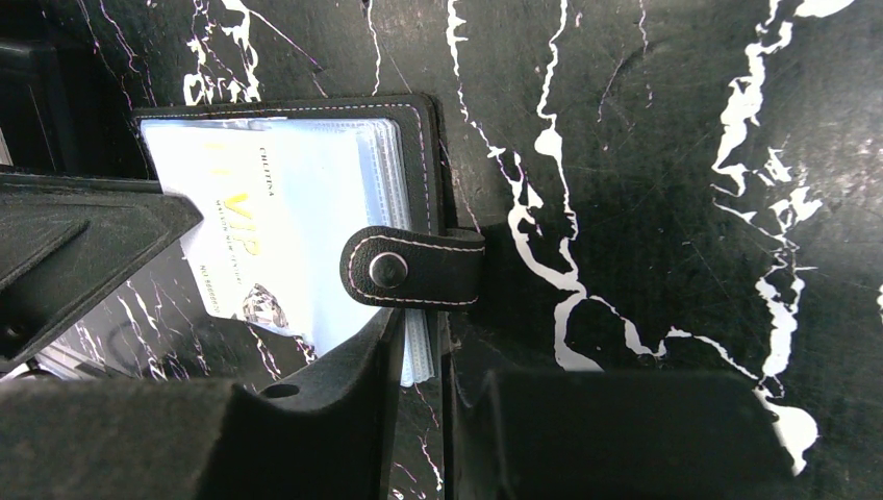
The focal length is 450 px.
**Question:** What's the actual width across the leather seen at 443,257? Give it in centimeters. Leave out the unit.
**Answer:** 2.1

